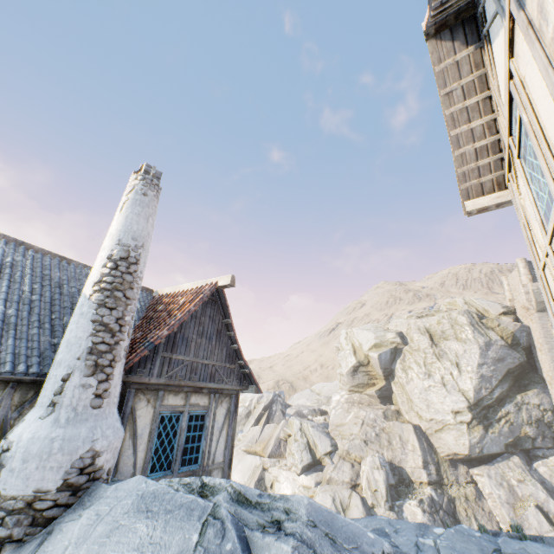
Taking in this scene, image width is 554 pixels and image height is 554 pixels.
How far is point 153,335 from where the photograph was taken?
6438mm

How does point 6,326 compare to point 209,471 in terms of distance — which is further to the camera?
point 209,471

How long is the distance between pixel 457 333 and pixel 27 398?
3459 centimetres

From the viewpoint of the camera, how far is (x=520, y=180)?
14.2 feet

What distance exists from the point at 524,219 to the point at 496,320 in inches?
1287

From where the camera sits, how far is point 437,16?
454 cm

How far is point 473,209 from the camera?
5.95m

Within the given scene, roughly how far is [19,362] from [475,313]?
127 ft

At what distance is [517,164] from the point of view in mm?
4113

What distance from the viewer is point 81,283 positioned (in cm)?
742

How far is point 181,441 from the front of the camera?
682 cm

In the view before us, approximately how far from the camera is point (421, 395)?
93.5 ft

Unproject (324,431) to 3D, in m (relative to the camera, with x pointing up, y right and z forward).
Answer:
(-16.47, 5.03, 29.53)

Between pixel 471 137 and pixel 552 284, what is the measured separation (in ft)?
11.5

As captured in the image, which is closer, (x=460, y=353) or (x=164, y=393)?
(x=164, y=393)

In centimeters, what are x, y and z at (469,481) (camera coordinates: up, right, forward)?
(-1752, 1648, 2370)

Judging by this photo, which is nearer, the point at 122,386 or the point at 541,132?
the point at 541,132

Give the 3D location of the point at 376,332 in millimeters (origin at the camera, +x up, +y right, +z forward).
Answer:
(-7130, 12658, 35375)

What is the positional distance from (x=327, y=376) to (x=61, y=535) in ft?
195

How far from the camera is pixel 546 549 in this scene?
607 cm

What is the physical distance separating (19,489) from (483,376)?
3293cm

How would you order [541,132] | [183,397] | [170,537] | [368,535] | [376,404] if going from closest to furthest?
[541,132] < [170,537] < [368,535] < [183,397] < [376,404]

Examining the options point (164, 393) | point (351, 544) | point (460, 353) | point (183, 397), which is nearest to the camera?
point (351, 544)
